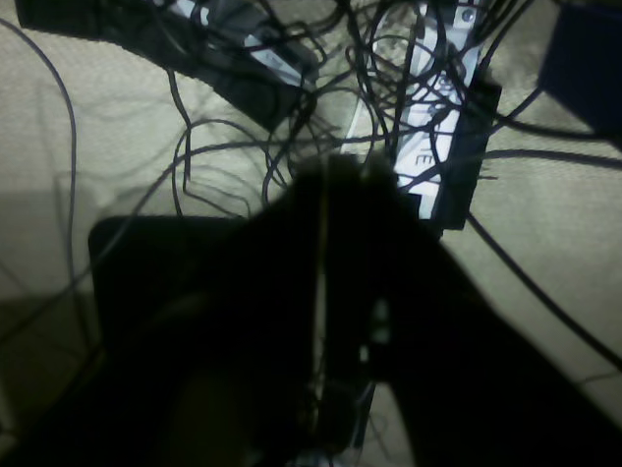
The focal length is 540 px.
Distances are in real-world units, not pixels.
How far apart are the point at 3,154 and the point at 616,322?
1.092m

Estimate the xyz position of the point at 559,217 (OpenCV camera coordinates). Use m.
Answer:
(0.430, -0.027, 0.894)

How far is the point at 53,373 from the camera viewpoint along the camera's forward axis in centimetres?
101.5

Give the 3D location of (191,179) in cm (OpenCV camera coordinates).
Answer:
(-17.7, -8.1, 81.0)

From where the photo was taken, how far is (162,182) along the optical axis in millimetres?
814

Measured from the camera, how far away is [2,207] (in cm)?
85.9

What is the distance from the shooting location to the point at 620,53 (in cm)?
17.5

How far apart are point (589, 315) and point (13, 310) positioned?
1039 mm

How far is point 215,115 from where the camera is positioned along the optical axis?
29.86 inches

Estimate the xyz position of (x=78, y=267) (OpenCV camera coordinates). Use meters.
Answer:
(-0.380, 0.056, 0.902)

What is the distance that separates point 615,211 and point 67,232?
907 mm

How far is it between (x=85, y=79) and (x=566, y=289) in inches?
34.21

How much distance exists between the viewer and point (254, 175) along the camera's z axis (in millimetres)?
796

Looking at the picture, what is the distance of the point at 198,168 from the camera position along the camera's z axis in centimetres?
80.0

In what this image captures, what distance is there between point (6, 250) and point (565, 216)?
0.933 meters

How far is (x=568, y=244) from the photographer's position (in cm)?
91.7

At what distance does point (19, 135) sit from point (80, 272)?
0.779 ft

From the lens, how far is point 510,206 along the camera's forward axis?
2.932ft
